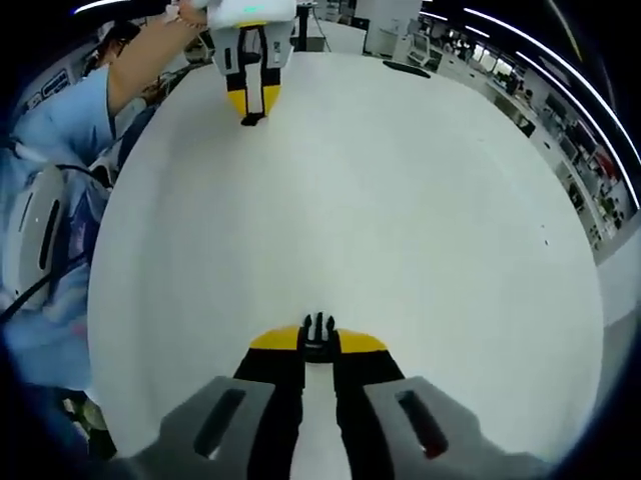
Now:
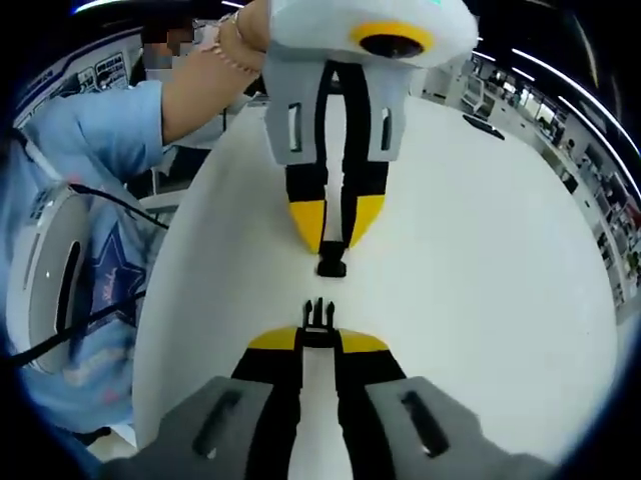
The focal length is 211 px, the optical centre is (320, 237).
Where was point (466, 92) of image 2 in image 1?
[412, 49]
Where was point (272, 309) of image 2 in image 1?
[176, 204]
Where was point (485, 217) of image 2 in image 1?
[372, 124]
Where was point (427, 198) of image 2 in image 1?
[307, 117]
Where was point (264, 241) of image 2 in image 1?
[177, 167]
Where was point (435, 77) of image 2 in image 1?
[379, 38]
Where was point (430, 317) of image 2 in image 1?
[294, 190]
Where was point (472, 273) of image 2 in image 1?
[345, 159]
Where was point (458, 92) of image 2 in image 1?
[404, 50]
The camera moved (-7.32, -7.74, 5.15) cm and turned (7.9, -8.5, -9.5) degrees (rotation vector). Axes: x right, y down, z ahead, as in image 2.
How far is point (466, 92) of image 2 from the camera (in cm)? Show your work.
Match in image 1: (412, 49)
Lens distortion: too large to triangulate
Depth ≈ 195.5 cm
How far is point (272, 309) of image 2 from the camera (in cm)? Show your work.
Match in image 1: (176, 204)
Lens distortion: too large to triangulate
Depth ≈ 13.7 cm
